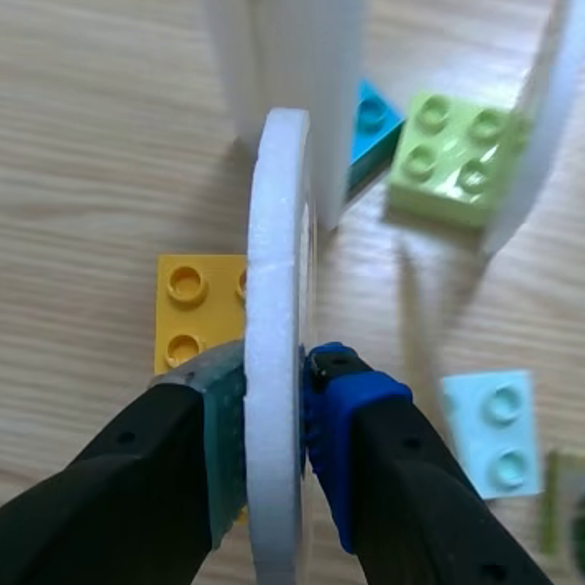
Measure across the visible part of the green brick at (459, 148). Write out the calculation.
Real span ≈ 3.6 cm
Edges: (442, 219), (471, 103)
Span in pixels = √((471 - 442)² + (219 - 103)²) = 120 px
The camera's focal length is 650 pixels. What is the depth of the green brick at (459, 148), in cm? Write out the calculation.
Distance from the camera = focal length × real span / span in pixels = 650 × 3.6 / 120 = 19.5 cm
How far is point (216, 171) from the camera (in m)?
0.216
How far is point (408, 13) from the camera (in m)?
0.225
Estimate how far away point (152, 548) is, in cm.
8.8
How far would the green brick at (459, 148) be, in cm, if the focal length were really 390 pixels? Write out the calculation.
Distance from the camera = focal length × real span / span in pixels = 390 × 3.6 / 120 = 11.7 cm
